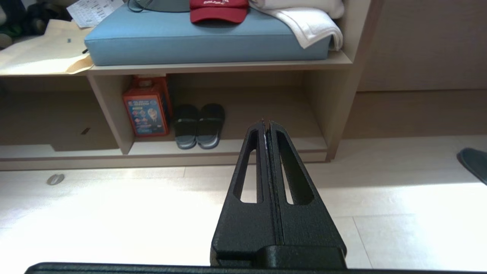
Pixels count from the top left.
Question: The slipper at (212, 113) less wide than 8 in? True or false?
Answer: true

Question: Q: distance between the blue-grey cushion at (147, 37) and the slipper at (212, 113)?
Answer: 452 mm

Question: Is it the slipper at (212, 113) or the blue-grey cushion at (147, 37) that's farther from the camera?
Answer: the slipper

